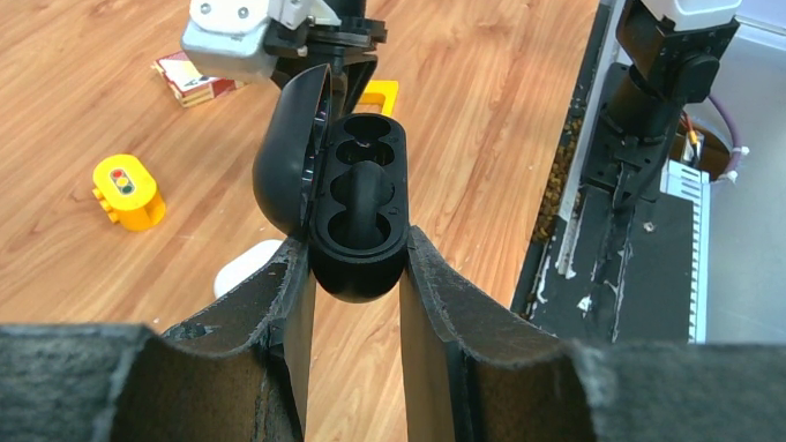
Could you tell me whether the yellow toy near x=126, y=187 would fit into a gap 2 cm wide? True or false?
false
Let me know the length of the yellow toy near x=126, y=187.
6.8 cm
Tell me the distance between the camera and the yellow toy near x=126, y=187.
40.1 cm
